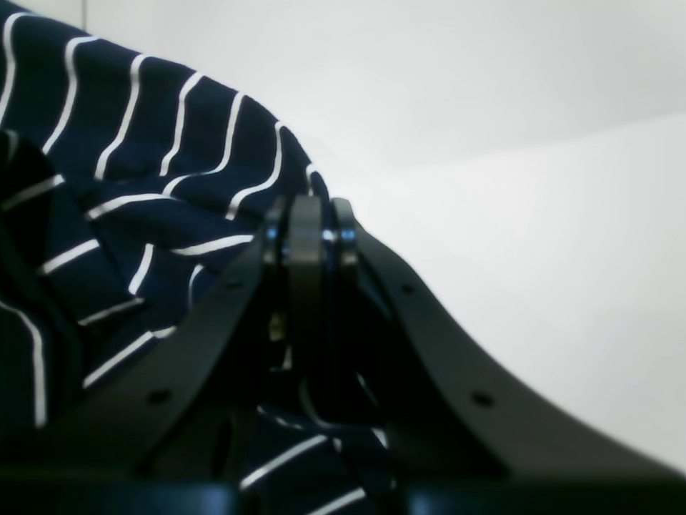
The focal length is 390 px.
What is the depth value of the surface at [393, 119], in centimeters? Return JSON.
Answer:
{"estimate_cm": 18.8}
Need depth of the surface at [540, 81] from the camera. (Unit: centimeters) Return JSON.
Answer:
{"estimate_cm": 19.3}
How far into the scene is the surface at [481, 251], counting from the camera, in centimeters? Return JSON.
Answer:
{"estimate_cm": 19.5}
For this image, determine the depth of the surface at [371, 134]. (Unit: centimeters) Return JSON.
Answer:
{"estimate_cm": 18.7}
